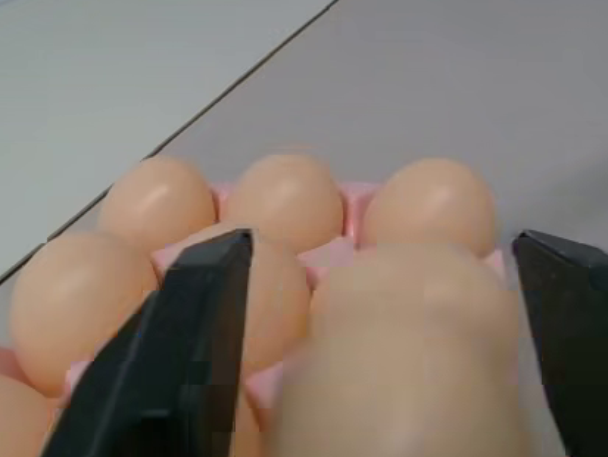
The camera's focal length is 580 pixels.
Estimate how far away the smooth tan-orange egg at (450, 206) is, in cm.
17.4
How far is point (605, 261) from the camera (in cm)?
8.1
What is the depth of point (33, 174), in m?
0.292
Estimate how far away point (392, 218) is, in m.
0.167
